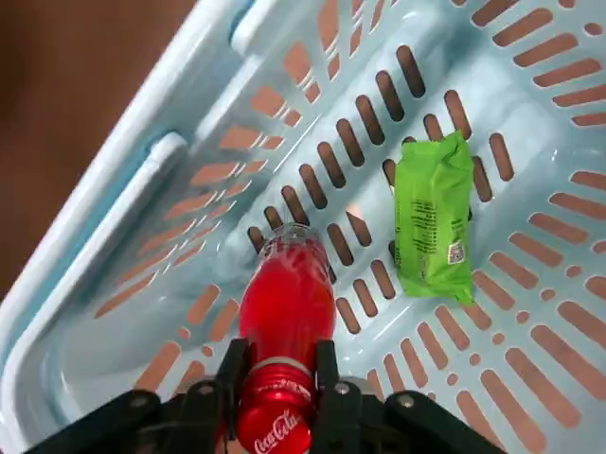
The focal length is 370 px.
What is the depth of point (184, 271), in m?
0.254
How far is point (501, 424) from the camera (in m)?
0.187
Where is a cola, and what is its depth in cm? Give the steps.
Location: (285, 313)
Opposite edges: (243, 338), (328, 340)
Size in pixels = √((328 - 243)² + (340 - 338)²) = 85 px
Physical size ≈ 3.4 cm
Distance from the camera = focal length × physical size / size in pixels = 370 × 3.4 / 85 = 14.8 cm
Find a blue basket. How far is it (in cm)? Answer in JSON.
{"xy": [124, 194], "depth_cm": 11.2}
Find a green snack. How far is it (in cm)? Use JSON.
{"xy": [435, 230], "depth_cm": 24.0}
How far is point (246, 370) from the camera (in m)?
0.137
